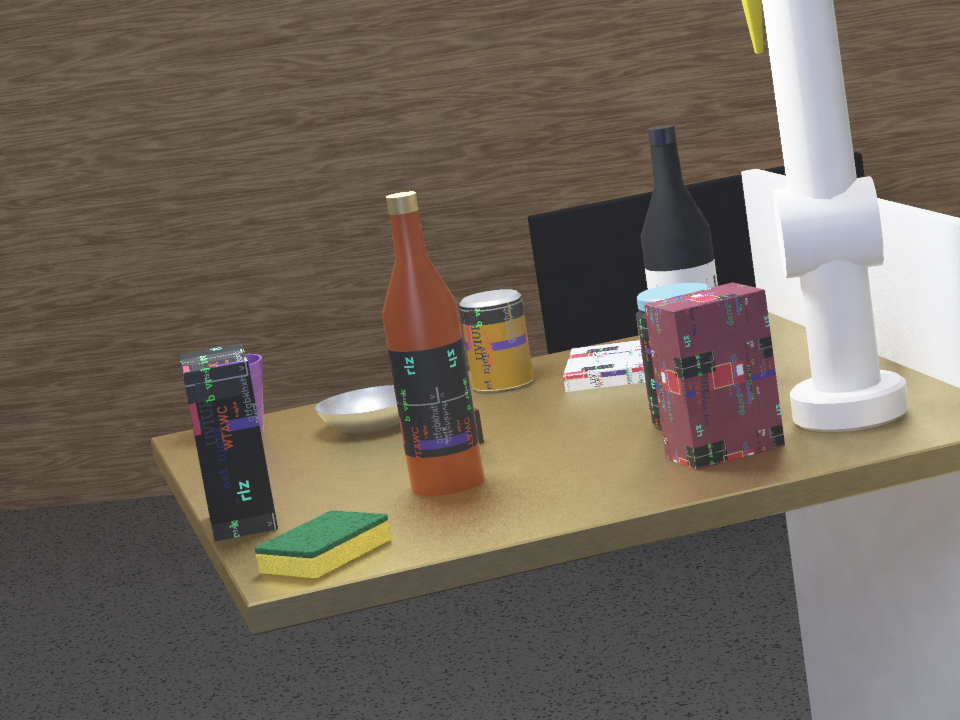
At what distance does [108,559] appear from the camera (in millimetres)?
5608

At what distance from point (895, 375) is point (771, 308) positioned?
547 millimetres

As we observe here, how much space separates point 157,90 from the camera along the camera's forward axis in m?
5.86

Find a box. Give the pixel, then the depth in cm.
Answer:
(228, 441), 221.1 cm

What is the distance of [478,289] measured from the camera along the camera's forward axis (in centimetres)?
583.2

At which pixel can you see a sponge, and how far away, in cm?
[323,544], 206.8 cm

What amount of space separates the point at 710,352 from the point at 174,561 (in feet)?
11.41

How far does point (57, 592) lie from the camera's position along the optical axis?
212.54 inches

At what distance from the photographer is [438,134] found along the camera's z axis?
5.75 m

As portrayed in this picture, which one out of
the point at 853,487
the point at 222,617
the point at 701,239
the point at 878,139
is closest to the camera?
the point at 853,487

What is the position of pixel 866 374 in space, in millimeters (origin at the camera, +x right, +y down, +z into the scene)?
(390, 15, 2278)

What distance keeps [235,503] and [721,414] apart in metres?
0.49

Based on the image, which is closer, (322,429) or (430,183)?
(322,429)

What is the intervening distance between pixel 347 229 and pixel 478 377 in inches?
127.25

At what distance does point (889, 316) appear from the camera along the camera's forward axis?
2.50 m

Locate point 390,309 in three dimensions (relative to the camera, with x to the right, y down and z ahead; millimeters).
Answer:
(-89, -50, 2241)

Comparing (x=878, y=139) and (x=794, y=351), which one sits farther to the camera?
(x=878, y=139)

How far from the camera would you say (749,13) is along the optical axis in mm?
2750

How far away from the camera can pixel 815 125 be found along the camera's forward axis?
7.334ft
